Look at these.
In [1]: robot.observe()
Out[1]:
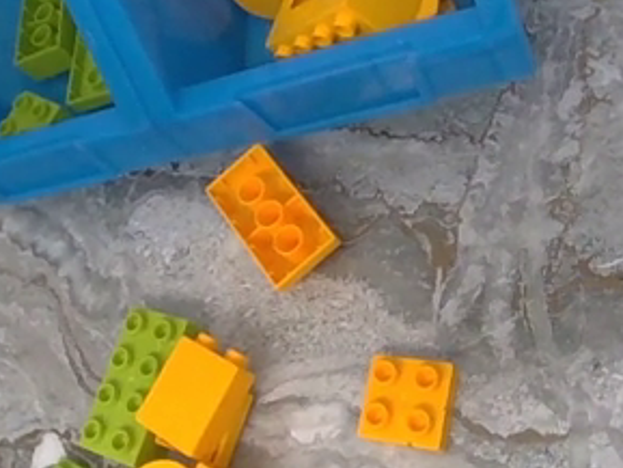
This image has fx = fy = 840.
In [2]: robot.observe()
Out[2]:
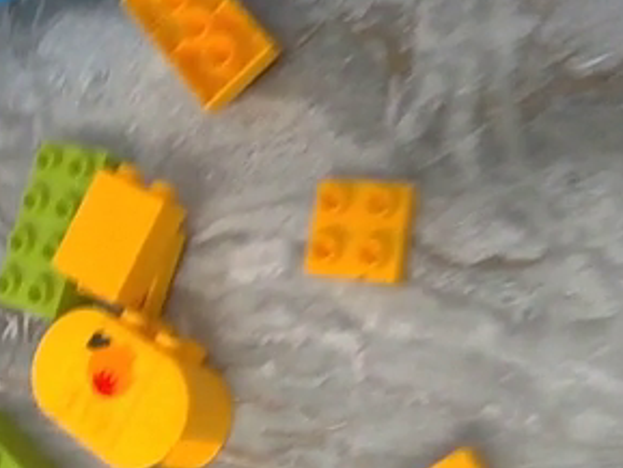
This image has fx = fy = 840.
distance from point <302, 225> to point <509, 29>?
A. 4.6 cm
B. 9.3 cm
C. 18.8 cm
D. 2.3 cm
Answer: B.
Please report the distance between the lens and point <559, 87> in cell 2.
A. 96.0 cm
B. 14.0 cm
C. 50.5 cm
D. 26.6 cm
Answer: D.
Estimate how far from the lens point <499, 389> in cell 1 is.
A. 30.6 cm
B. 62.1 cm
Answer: A.
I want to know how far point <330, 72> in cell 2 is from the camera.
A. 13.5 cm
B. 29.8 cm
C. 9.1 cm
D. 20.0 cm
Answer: B.
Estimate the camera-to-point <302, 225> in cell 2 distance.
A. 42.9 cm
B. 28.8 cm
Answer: B.
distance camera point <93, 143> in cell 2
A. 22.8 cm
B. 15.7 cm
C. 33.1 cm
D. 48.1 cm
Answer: C.
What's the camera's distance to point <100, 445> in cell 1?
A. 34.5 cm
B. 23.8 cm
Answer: A.
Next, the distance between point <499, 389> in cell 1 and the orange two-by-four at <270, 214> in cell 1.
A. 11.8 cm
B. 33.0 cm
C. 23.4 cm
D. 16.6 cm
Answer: A.
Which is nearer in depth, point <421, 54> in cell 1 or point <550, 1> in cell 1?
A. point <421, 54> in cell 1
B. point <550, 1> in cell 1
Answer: A.
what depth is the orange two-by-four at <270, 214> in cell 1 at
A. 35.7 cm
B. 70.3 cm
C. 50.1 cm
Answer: A.
